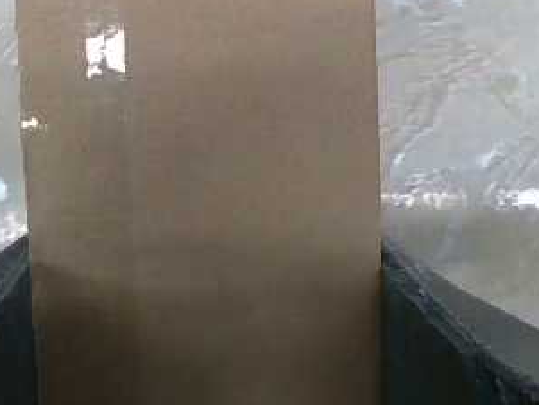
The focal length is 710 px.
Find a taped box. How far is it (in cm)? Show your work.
Pixel: (197, 17)
Opposite edges: (27, 202), (378, 200)
Size in pixels = √((378 − 27)² + (202 − 200)²) = 351 px
Physical size ≈ 5.9 cm
Depth = focal length × physical size ÷ size in pixels = 710 × 5.9 ÷ 351 = 11.9 cm
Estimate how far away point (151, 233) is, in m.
0.118
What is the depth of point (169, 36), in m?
0.116
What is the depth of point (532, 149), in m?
0.221
